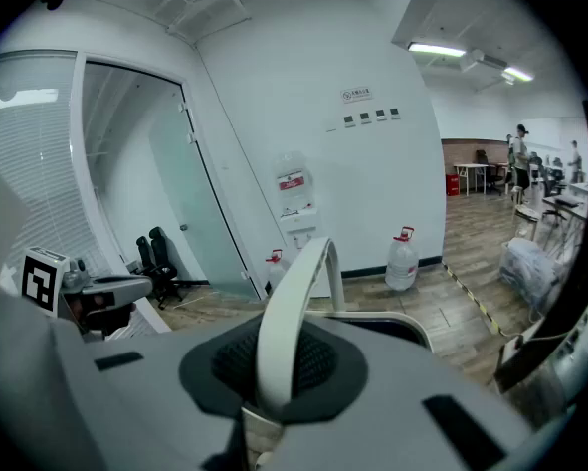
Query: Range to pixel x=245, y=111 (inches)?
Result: Roughly 41.9 inches from the viewpoint.
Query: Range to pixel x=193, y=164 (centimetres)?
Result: Roughly 107.0 centimetres from the viewpoint.
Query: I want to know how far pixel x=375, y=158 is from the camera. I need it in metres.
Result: I'd say 1.031 metres.
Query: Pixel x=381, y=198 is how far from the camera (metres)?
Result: 1.135 metres, roughly.
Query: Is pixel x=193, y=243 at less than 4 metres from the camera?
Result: Yes.
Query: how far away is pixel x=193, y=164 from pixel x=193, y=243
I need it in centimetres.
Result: 89.1 centimetres or so.
